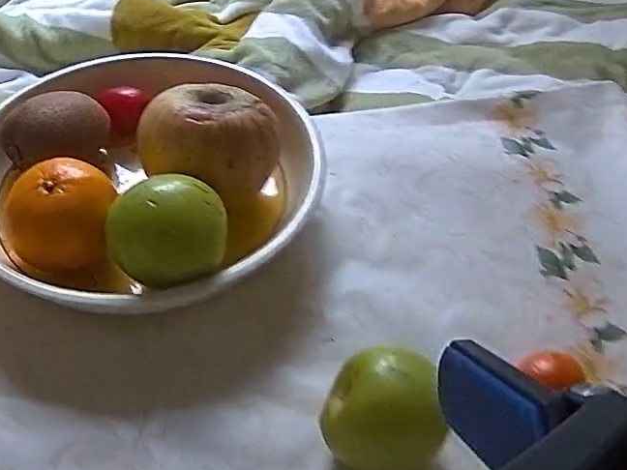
Making a two-panel strip of the kiwi and the green apple arranged as they are in the photo, which panel goes on the left, the kiwi or the green apple?

the kiwi

Where, right or left, would the kiwi be in a top-bottom flipped copy of the picture?

left

Pulling the green apple toward the side edge of the photo it's farthest from: right or left?

right

